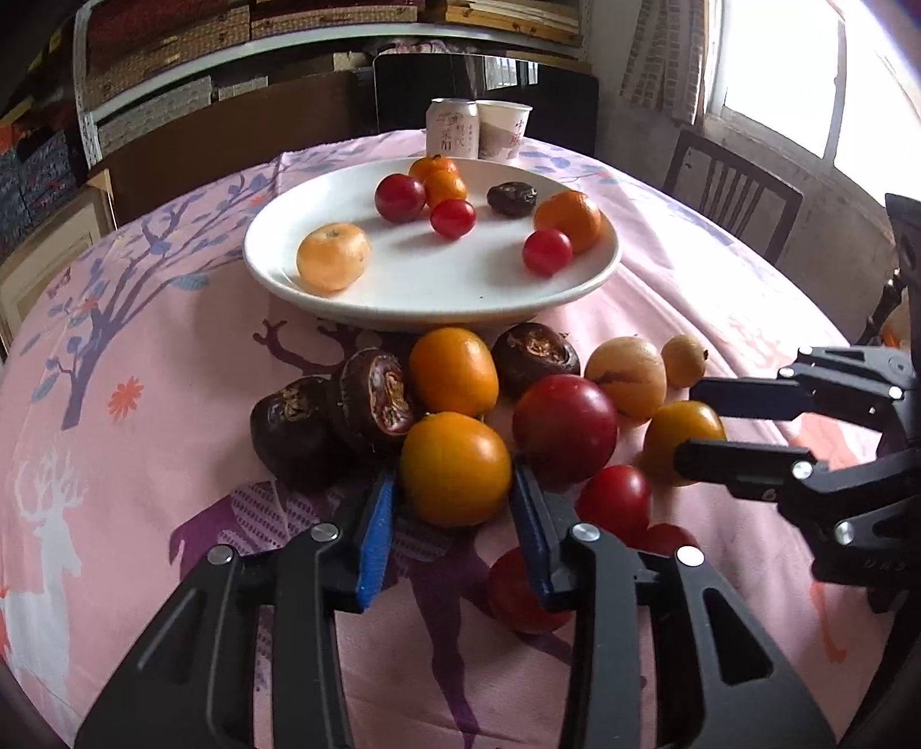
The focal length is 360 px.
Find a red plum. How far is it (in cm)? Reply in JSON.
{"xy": [564, 427], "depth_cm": 11.1}
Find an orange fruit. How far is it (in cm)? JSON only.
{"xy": [455, 467], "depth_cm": 10.2}
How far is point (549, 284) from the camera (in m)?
0.204
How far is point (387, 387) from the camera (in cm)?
12.1
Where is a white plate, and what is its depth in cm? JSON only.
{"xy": [403, 288], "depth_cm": 19.7}
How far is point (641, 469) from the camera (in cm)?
13.6
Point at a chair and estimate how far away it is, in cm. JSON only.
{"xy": [731, 196], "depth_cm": 57.6}
